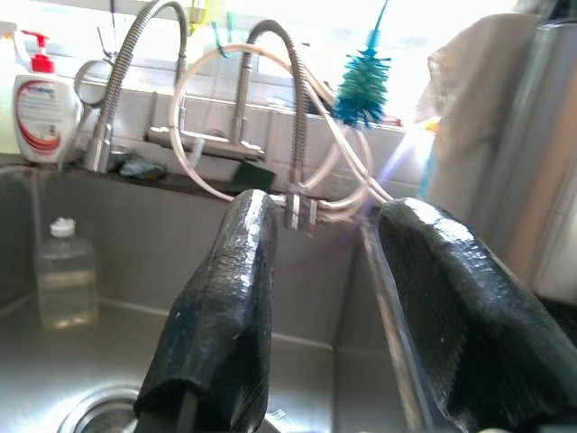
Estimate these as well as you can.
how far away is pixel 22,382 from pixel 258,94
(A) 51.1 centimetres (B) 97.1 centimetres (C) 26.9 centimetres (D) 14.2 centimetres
A
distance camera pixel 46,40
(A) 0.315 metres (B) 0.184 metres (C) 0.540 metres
C
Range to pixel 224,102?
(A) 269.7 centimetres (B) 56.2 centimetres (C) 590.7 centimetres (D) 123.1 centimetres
B
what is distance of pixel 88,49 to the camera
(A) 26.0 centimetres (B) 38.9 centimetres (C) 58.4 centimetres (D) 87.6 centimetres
C
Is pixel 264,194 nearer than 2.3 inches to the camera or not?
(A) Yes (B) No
B
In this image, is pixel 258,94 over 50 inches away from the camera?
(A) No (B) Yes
A
